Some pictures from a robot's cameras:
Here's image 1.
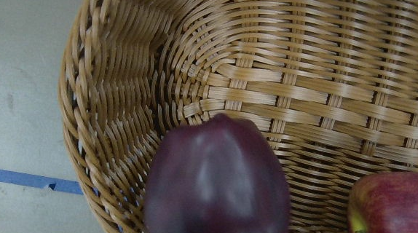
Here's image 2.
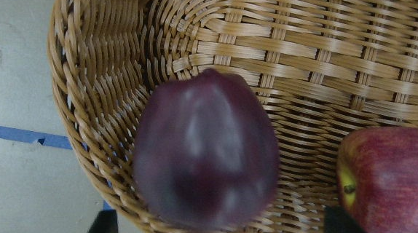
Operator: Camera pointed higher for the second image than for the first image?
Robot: no
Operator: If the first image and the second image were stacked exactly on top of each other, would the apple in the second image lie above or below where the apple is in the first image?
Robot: above
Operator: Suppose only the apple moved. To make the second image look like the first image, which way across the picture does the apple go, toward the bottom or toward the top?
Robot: toward the bottom
